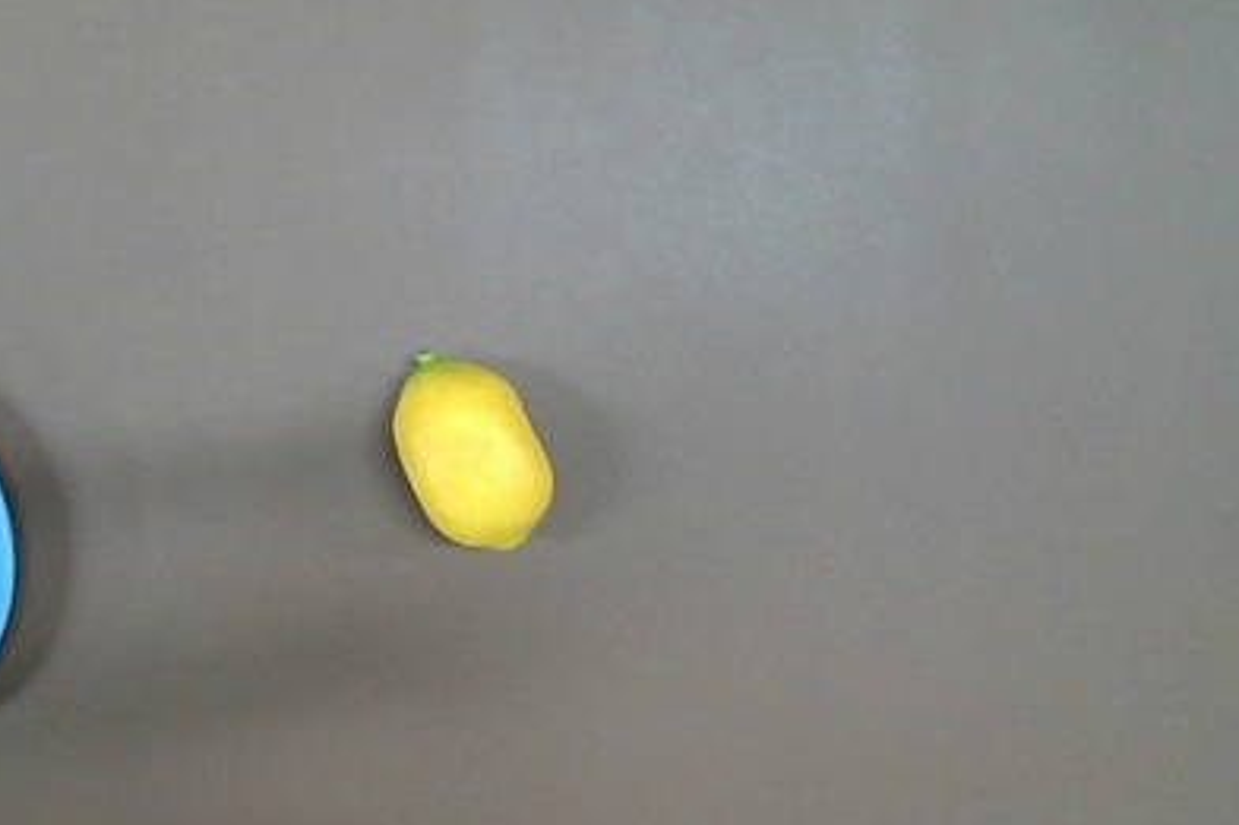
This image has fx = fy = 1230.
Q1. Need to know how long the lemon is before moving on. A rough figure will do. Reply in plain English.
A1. In real life, the lemon is about 0.09 m long.

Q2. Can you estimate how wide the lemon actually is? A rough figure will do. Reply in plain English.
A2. The breadth of the lemon is about 0.06 m.

